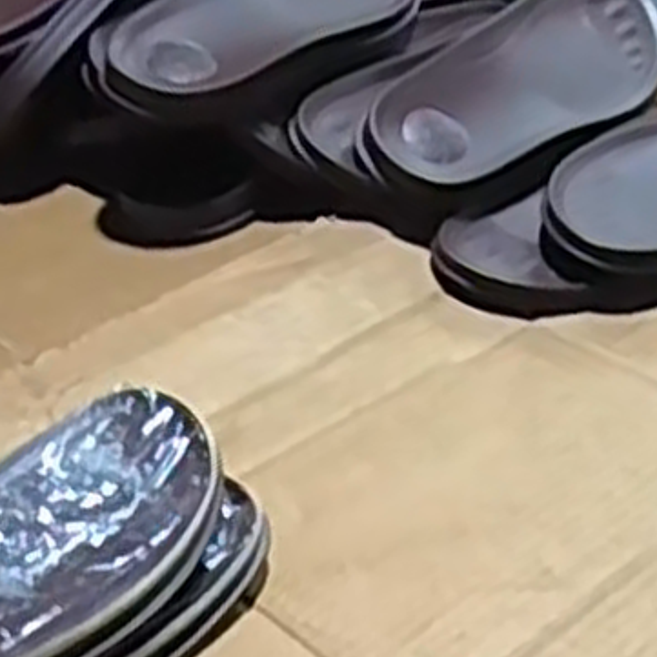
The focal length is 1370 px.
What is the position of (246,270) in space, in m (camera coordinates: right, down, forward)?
(-0.041, -0.029, 0.694)

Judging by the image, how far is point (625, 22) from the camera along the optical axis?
33.25 inches

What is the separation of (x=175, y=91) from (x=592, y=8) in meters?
0.282

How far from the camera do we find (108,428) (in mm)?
548

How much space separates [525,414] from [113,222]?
26.0cm

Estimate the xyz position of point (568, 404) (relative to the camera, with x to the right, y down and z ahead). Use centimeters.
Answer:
(11.1, 3.5, 63.1)

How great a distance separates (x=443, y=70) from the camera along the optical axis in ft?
2.482

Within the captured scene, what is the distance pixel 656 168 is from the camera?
2.411 ft

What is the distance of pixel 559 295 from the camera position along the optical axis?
69.9 cm

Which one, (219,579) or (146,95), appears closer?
(219,579)

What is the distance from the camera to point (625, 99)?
815mm

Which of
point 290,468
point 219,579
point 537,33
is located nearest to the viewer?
point 219,579

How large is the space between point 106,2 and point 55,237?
132 mm

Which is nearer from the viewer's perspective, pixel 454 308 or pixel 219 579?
pixel 219 579

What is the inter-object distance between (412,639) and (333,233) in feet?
0.895

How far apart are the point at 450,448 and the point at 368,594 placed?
10.3 cm

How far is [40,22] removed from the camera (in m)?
0.734

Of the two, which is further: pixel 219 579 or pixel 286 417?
pixel 286 417

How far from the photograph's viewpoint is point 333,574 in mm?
530

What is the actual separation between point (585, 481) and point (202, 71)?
0.296 meters

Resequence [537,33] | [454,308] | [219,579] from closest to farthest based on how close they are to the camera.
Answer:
1. [219,579]
2. [454,308]
3. [537,33]

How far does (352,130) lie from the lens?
746mm

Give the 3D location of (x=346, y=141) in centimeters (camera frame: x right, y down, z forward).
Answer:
(1.0, -10.2, 74.6)
